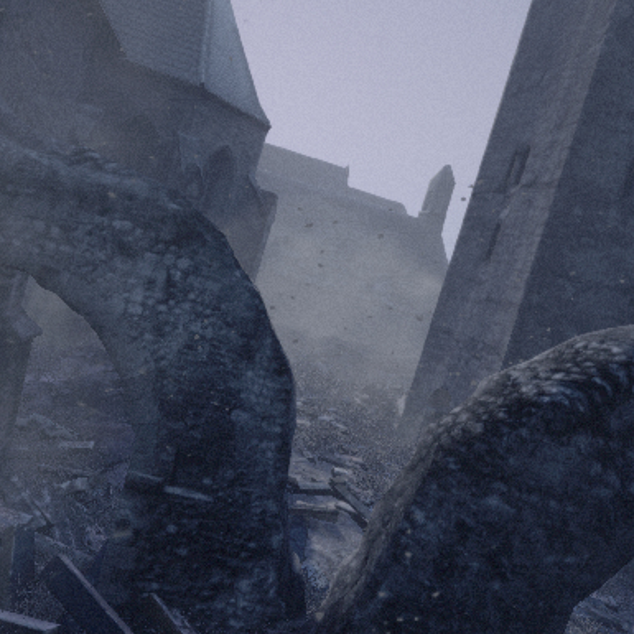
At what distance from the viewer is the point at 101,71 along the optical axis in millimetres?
13420

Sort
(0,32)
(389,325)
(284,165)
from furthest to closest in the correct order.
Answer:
1. (284,165)
2. (389,325)
3. (0,32)

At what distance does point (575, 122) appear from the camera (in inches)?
397

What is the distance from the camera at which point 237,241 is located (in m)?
16.2

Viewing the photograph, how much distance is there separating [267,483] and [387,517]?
1108mm

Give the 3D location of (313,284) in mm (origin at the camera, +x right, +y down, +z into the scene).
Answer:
(-300, -1880, 29852)

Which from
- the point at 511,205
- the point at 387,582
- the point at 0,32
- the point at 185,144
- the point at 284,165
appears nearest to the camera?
the point at 387,582

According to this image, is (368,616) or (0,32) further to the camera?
(0,32)

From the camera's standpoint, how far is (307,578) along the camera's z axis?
6455 millimetres

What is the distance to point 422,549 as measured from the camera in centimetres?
374

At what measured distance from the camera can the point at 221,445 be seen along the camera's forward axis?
4562 mm

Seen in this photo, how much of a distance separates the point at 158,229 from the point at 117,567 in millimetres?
2992

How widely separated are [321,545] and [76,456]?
3653 mm

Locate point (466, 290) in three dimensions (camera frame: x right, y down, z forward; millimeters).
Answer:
(3358, -608, 12264)

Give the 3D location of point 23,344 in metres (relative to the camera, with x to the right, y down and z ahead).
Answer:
(-3.51, 0.33, 6.05)

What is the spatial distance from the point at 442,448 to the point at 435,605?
1.08 meters

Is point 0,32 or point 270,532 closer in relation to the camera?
point 270,532

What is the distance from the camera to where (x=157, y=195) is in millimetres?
4382

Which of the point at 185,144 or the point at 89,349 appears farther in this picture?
the point at 185,144

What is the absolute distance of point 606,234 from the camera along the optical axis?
410 inches

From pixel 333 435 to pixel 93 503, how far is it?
19.8 feet

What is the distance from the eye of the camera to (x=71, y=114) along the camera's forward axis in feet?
36.2

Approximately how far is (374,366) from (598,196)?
1474 centimetres
